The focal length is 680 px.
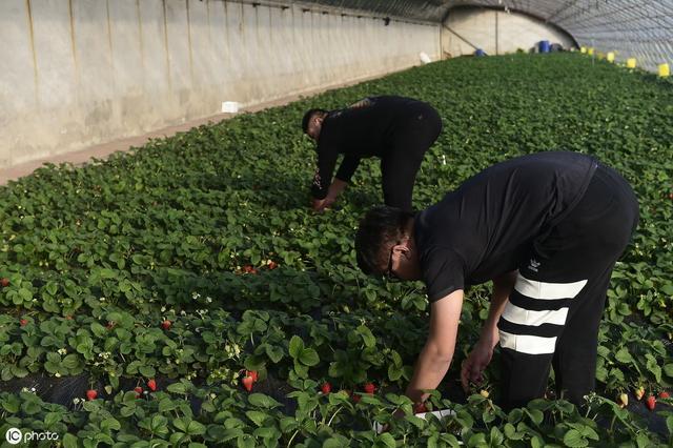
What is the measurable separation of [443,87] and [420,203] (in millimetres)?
13503

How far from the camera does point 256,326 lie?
3518mm

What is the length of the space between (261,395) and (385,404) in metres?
0.48

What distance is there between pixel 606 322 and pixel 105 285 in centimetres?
307

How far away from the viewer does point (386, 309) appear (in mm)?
4215

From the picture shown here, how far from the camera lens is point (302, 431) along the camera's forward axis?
2.53 meters

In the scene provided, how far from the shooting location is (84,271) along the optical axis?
4.87 meters

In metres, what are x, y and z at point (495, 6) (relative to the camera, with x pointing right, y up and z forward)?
(11.16, 15.21, 47.91)

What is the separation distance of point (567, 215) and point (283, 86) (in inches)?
713

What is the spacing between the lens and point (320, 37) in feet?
78.2

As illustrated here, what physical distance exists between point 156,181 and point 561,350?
5829 millimetres

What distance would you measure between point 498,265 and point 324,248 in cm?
265

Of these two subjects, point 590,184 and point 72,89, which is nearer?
point 590,184

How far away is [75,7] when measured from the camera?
10.9 metres

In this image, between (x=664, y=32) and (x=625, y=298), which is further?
(x=664, y=32)

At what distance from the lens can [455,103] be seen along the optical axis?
14.7 meters

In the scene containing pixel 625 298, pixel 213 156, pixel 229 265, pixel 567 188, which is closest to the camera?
pixel 567 188

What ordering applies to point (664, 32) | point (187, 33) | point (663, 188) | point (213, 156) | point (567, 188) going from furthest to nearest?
point (664, 32) > point (187, 33) > point (213, 156) > point (663, 188) > point (567, 188)

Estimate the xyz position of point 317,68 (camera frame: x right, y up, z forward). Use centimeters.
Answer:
(-66, 529, 2334)

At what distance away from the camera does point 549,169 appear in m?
2.62

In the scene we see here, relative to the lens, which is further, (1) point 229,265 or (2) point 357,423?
(1) point 229,265

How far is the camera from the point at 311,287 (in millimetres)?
4195

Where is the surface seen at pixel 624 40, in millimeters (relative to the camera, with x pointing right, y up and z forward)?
(16395, 10460, 39000)
